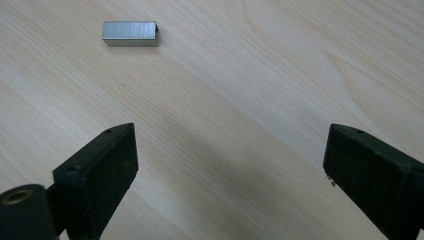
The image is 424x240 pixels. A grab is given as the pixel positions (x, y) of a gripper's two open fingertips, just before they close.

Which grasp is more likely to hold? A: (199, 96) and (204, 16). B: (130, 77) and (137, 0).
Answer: B

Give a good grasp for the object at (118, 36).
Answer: [[132, 61], [135, 14]]

